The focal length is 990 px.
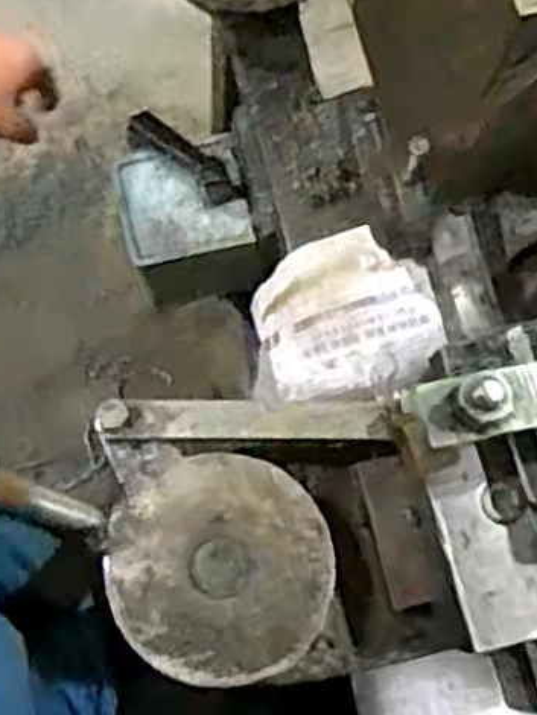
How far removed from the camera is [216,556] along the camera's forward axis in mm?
439

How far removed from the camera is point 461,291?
0.54 meters

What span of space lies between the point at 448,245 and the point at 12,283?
3.135 feet

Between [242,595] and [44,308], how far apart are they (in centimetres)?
99.8

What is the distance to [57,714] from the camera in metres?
0.54

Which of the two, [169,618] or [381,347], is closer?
[169,618]

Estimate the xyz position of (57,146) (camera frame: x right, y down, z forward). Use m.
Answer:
(-0.311, -0.309, 1.449)

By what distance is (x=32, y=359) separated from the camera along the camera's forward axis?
1.35 metres

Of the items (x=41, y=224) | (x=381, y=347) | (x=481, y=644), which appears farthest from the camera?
(x=41, y=224)

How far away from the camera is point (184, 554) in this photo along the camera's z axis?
43.9 cm

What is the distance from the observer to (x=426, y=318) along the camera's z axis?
0.62m

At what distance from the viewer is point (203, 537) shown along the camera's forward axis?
0.44 metres

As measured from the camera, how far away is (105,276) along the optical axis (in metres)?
1.38

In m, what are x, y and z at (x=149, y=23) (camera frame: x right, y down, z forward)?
(-0.184, -0.518, 1.534)

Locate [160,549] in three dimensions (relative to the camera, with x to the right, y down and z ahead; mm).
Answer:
(-48, 85, 440)

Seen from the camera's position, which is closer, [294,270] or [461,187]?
[461,187]

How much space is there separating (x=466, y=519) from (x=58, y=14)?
137.4cm

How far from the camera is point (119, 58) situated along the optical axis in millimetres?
1552

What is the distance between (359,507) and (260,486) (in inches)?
2.27

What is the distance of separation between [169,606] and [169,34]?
125.2 centimetres

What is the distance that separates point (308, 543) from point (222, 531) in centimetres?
3.8

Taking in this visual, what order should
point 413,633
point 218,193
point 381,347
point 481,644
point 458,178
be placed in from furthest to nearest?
point 218,193 > point 381,347 > point 458,178 > point 413,633 > point 481,644
